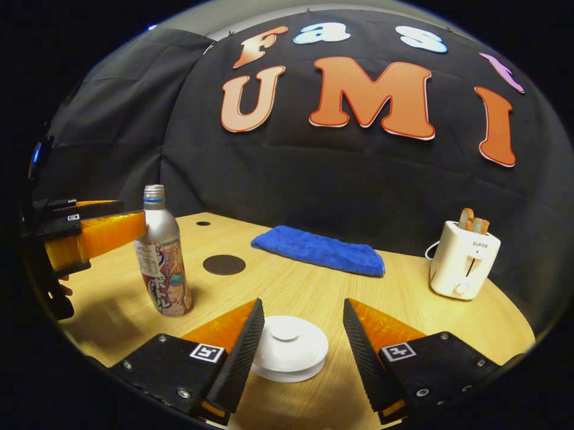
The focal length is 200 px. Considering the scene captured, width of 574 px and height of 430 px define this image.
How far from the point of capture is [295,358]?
110 millimetres

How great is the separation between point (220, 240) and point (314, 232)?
270 mm

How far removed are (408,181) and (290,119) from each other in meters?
0.371

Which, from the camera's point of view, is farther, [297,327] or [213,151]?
[213,151]

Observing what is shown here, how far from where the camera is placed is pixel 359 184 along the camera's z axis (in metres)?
0.454

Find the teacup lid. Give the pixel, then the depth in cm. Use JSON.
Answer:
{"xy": [289, 346], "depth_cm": 12.3}

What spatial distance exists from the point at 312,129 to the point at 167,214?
43.2 centimetres

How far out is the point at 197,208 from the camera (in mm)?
741

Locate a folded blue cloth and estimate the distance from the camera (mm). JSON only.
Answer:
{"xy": [320, 251], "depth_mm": 434}

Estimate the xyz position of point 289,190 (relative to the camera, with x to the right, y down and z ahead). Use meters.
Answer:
(0.006, -0.082, 0.548)

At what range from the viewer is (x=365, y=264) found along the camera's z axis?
365 millimetres

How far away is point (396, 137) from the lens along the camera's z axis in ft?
1.221

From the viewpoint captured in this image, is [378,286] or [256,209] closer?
[378,286]

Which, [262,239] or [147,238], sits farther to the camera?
[262,239]

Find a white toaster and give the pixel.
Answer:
[463, 260]

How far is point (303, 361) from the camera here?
107 millimetres

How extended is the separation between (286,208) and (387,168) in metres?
0.314

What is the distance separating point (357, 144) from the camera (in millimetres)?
424

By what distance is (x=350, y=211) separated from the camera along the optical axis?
0.488 metres

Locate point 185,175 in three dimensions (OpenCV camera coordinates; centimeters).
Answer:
(-43.7, -19.4, 71.7)

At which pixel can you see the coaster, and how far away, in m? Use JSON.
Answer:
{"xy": [223, 264], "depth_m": 0.360}
